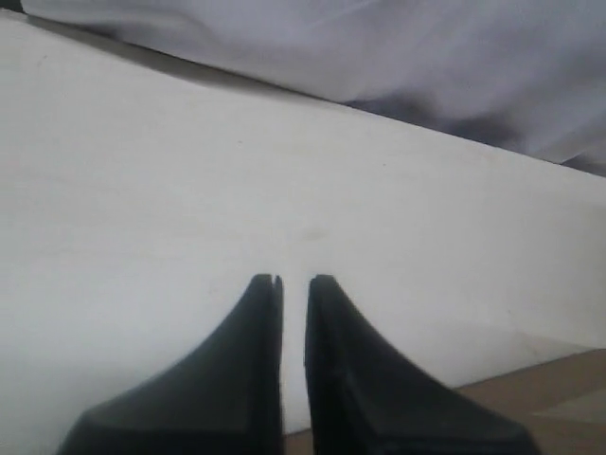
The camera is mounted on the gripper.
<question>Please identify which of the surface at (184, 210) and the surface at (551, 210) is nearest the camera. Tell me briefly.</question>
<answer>That's the surface at (184, 210).</answer>
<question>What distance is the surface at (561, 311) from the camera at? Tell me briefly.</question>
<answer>Somewhere near 39.5 centimeters.</answer>
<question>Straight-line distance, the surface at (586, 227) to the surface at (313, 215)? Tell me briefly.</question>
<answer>approx 26.8 centimeters</answer>
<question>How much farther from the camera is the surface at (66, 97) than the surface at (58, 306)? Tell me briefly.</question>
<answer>The gap is 5.1 centimeters.</answer>
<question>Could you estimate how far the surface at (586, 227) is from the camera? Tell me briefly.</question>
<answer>Its depth is about 43.8 centimeters.</answer>
